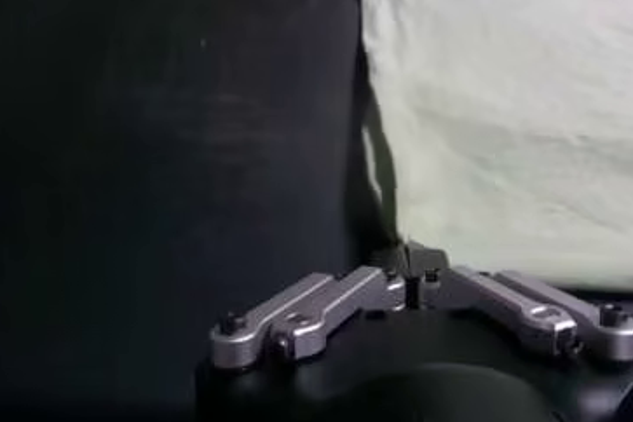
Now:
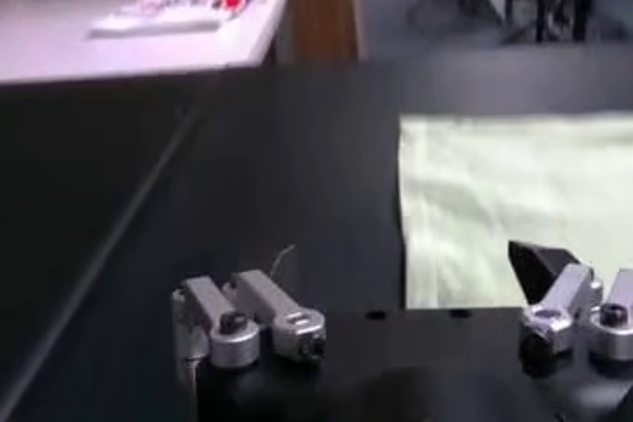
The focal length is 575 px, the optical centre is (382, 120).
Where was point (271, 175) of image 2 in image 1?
out of view
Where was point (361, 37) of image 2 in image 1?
out of view
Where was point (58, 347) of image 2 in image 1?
out of view
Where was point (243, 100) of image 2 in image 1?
out of view
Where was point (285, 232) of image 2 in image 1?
out of view
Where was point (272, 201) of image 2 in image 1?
out of view
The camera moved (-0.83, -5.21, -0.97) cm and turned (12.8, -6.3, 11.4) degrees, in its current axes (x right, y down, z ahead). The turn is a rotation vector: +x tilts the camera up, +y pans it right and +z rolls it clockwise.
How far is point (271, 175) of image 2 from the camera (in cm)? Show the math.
Match in image 1: out of view, so can't triangulate
Depth by eye ~ 46.2 cm
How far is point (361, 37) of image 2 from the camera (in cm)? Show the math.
Match in image 1: out of view, so can't triangulate
Depth by eye ~ 113.9 cm
